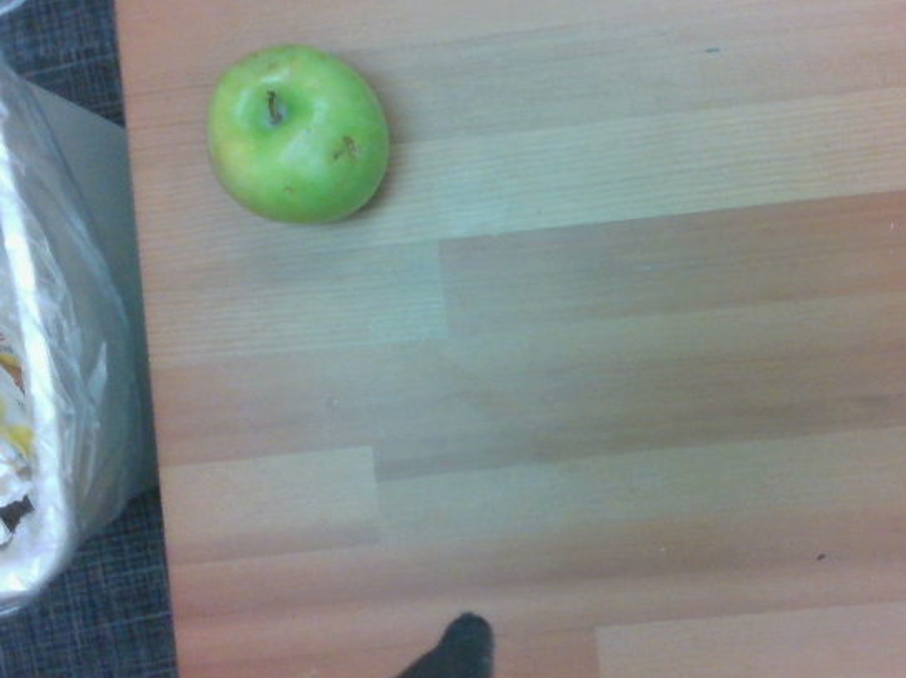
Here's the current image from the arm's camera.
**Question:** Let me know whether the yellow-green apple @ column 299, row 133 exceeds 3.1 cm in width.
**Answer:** yes

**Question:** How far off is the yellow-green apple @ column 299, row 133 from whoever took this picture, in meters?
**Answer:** 0.364 m

